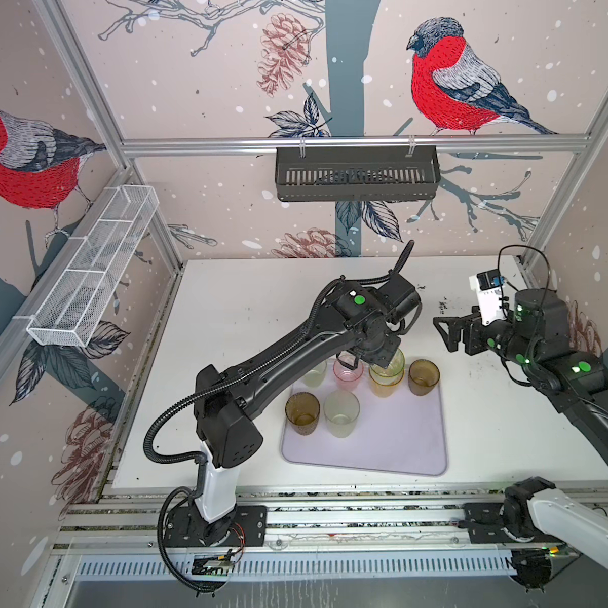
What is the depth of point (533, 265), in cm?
125.0
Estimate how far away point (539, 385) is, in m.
0.516
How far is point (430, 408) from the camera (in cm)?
90.3
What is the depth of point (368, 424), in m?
0.880
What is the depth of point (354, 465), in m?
0.821
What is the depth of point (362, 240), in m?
1.217
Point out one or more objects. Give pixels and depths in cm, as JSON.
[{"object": "olive amber textured glass", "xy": [303, 412], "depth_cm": 87.5}, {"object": "dark amber textured glass", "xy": [424, 375], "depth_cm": 91.8}, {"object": "tall pale green glass", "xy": [341, 406], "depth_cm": 81.4}, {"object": "lavender plastic tray", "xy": [401, 432], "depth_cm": 86.5}]
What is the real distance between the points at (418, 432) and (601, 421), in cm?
45.5
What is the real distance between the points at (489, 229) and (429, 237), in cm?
19.2
